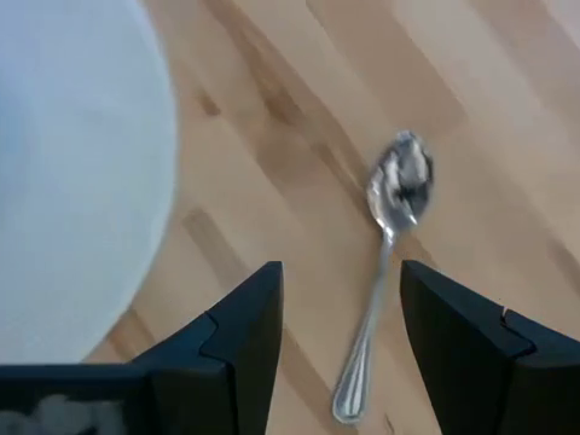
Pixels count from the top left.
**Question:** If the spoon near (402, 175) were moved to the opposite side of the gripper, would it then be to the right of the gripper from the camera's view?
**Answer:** no

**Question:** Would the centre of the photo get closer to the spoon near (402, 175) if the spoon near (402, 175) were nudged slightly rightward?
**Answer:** no

